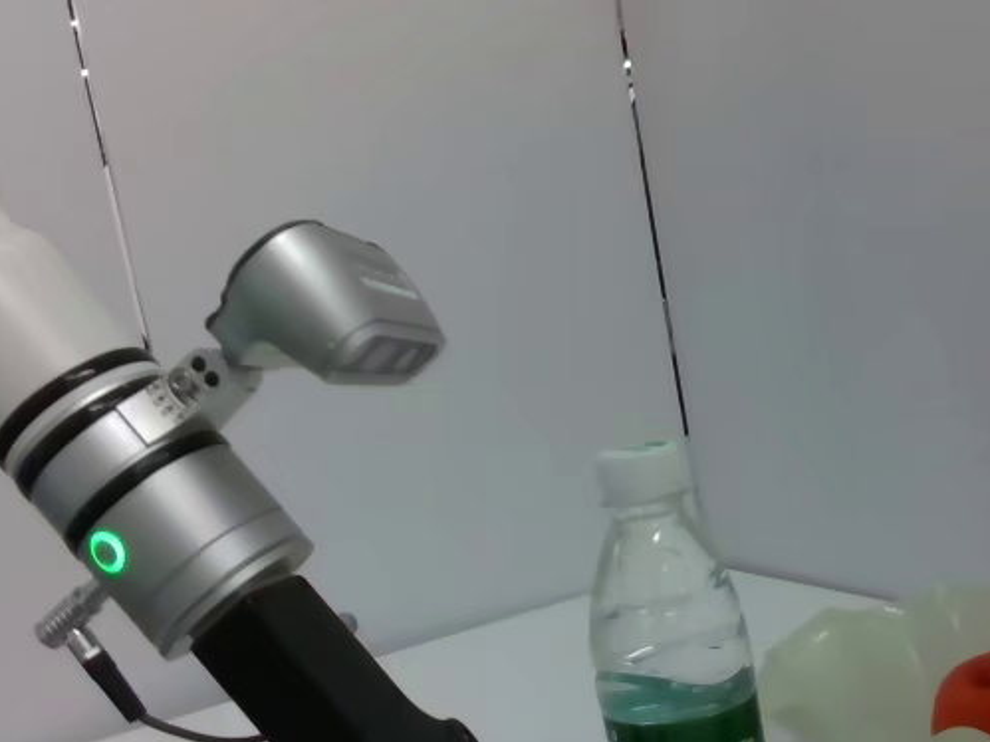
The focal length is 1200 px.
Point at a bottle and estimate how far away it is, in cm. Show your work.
Position in the image: (673, 655)
Endpoints: (600, 699), (753, 675)
Apparent span = √((753 - 600)² + (699 - 675)²) = 155 px
Real span ≈ 5.7 cm
Distance from the camera = focal length · real span / apparent span = 1200 · 5.7 / 155 = 44.1 cm
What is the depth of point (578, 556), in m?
0.999
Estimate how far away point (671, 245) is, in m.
0.984
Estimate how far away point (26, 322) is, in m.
0.379
